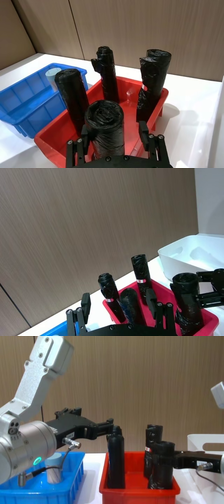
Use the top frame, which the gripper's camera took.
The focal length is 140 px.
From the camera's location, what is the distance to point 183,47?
0.416 metres

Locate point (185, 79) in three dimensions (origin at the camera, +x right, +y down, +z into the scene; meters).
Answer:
(0.244, -0.016, 0.450)

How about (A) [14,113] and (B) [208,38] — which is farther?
(A) [14,113]

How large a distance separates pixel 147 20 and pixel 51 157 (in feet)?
1.408

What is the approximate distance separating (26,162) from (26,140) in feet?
0.190

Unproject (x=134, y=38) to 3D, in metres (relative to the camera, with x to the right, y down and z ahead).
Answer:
(0.082, -0.158, 0.478)

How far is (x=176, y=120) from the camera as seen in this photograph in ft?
1.073

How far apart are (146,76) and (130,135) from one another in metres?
0.135

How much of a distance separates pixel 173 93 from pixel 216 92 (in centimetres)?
11.4

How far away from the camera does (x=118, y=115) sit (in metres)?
0.156

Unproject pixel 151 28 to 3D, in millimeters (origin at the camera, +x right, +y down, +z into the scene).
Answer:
(127, -176, 431)

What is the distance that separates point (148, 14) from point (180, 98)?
26.4 cm

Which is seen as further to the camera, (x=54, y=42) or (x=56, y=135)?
(x=54, y=42)

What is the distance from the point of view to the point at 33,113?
0.314m

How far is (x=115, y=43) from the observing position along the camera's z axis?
52.8cm

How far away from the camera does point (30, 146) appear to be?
0.315 metres

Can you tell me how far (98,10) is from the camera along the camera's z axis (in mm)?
487

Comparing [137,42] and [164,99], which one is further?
[137,42]

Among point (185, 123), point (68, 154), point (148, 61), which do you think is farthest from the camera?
point (185, 123)

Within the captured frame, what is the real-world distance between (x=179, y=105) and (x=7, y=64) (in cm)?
82.6

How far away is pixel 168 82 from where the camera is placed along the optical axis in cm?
45.0

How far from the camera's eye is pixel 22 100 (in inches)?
17.48

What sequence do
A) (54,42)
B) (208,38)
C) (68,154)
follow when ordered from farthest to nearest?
(54,42) → (208,38) → (68,154)
